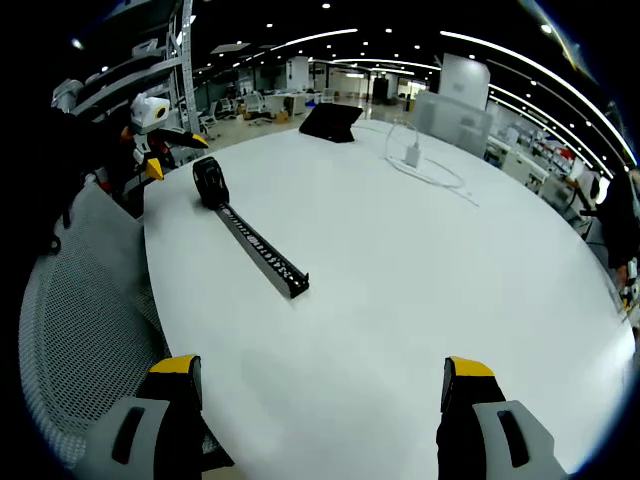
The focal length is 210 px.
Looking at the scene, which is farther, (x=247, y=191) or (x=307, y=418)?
(x=247, y=191)

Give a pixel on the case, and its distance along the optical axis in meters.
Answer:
(208, 182), 0.313 meters

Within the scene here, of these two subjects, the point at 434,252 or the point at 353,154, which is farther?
the point at 353,154

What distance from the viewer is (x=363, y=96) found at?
4499mm

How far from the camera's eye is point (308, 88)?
397.8 centimetres

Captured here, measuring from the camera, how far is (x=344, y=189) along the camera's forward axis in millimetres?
358

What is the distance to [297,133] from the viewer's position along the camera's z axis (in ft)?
2.07

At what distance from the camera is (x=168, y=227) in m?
0.30

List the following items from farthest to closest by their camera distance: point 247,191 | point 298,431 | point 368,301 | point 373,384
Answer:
point 247,191 > point 368,301 > point 373,384 > point 298,431

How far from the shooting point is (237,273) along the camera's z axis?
234 millimetres

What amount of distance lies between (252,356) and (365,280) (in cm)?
14.1

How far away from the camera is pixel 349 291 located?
21.8cm

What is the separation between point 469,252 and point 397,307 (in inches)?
6.30

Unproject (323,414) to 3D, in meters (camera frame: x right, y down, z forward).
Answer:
(0.001, 0.129, 0.134)

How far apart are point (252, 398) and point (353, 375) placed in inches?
3.50

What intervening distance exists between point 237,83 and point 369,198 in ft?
19.58

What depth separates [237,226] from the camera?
0.28 m

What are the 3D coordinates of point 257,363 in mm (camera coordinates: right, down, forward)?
(-58, 98, 163)
